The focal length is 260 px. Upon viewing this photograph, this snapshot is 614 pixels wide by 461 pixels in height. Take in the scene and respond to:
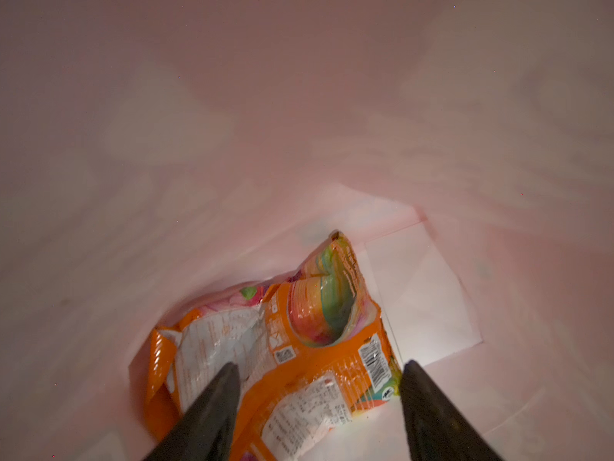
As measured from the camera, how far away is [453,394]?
0.247m

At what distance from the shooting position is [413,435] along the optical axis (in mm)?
84

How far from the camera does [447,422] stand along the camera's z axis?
6.5cm

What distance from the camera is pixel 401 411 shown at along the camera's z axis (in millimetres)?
232

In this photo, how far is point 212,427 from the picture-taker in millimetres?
74

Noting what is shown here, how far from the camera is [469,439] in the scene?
60mm

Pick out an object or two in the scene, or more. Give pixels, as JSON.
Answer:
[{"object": "orange packet", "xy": [311, 319]}]

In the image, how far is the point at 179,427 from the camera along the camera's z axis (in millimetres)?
68
